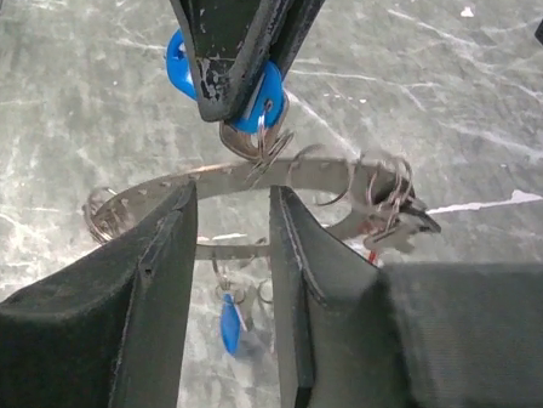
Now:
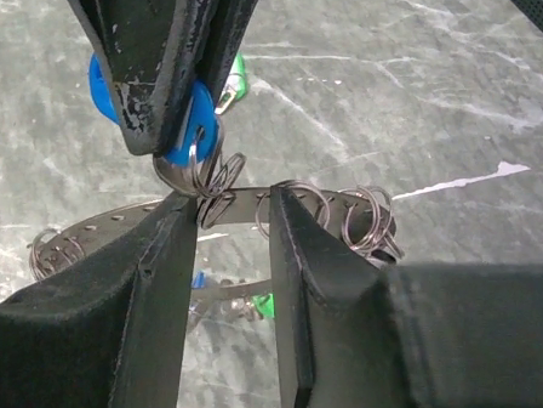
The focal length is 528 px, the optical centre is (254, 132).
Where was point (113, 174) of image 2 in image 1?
[141, 169]
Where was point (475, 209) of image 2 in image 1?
[487, 232]
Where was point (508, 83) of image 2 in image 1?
[527, 115]
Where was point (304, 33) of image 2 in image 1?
[334, 52]
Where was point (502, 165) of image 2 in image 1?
[516, 193]
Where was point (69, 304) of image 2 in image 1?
on the gripper
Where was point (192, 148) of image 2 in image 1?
moved
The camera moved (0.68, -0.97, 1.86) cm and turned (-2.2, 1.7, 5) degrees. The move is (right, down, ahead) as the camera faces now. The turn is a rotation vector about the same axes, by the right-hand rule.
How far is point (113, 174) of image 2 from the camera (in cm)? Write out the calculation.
In image 1: (141, 169)
Lens distortion: small
Corrected for the turn = (141, 169) rotated by (2.2, -1.7, -5) degrees = (128, 159)
Shift in x = 128 - 113 = 15 px
Pixels from centre = 128 - 254 = -126 px
Depth = (focal length × move right - pixels from centre × move ahead) / shift = (528 × 0.68 - (-126) × 1.86) / 15 = (359.04 - (-234.36)) / 15 = 593.4 / 15 = 39.6 cm
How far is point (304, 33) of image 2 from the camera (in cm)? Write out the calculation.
In image 1: (334, 52)
Lens distortion: small
Corrected for the turn = (334, 52) rotated by (2.2, -1.7, -5) degrees = (310, 25)
Shift in y = 25 - 33 = -8 px, too small to triangulate
Depth by eye ≈ 43.5 cm
